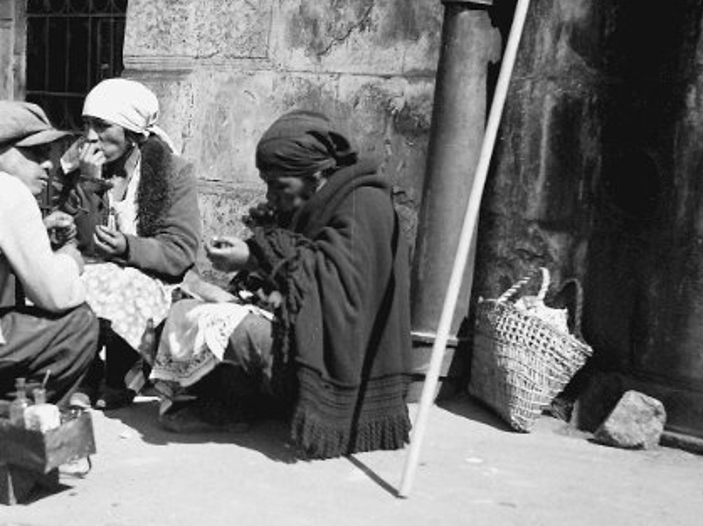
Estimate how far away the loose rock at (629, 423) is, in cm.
474.2
